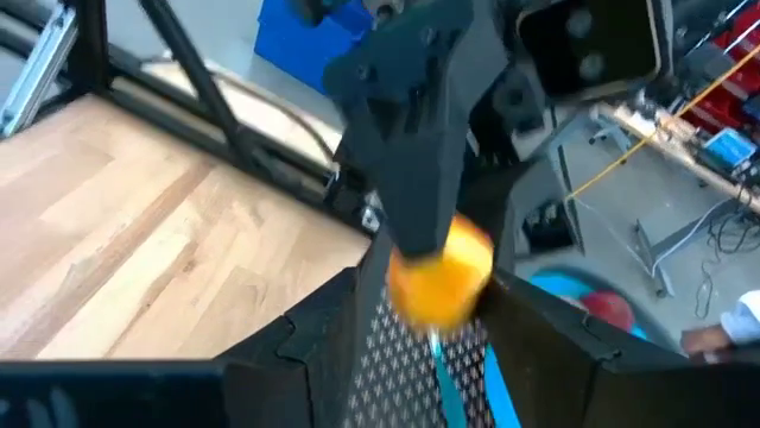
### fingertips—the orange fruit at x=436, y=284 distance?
I'd put it at 0.6 inches.

